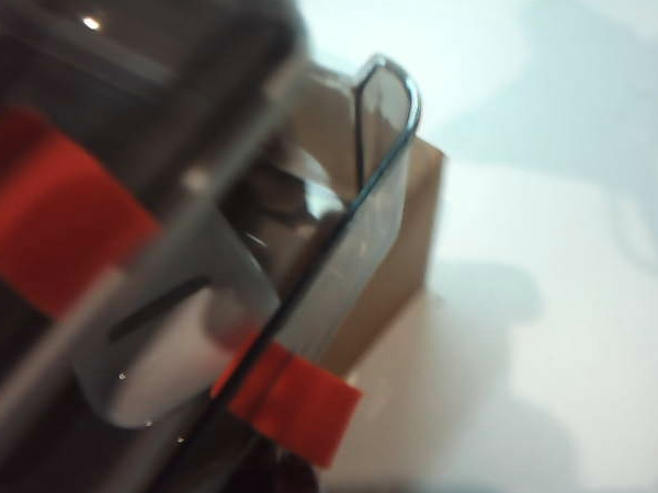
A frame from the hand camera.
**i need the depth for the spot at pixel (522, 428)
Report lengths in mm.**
199

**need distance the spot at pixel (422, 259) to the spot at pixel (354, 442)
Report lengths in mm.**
79

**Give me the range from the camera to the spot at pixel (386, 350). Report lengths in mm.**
219

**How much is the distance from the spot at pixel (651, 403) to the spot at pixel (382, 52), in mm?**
237

